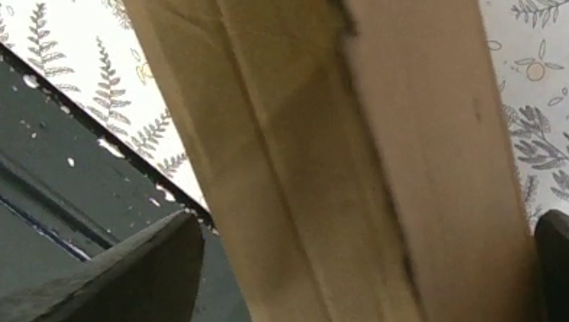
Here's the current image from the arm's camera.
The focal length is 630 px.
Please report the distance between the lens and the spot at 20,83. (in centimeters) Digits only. 31.9
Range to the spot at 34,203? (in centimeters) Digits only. 34.1
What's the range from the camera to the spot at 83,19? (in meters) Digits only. 0.306
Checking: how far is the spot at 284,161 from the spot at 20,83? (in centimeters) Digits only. 24.8
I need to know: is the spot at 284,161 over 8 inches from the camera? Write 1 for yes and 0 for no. 0
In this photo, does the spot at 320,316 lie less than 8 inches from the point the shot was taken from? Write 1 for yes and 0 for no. 1
